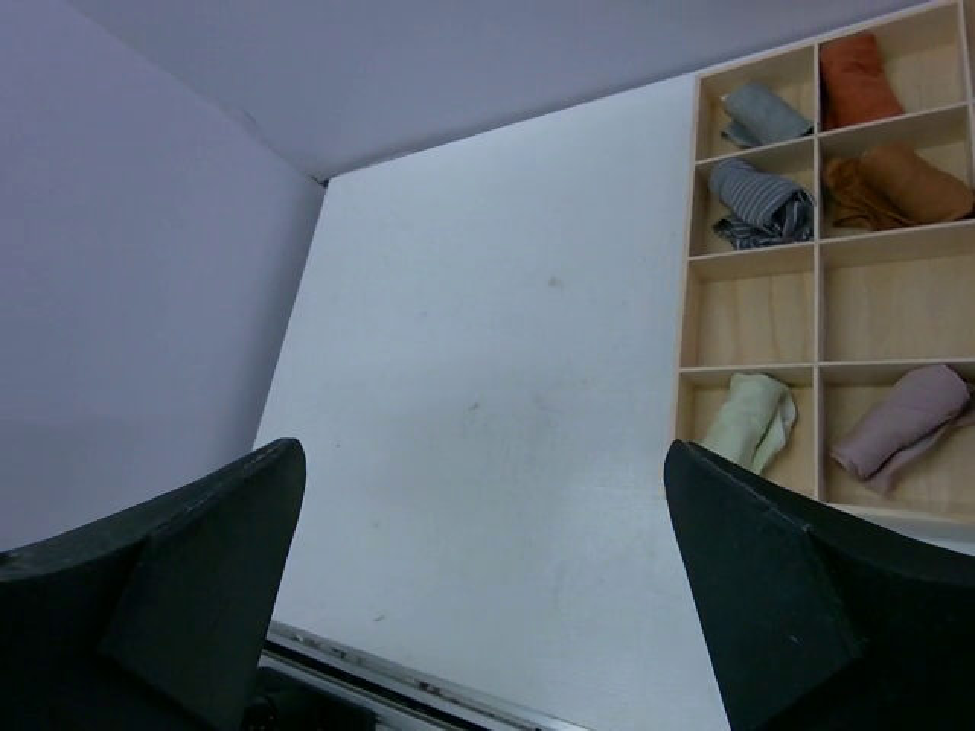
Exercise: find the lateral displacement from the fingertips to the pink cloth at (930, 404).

Right 319 millimetres.

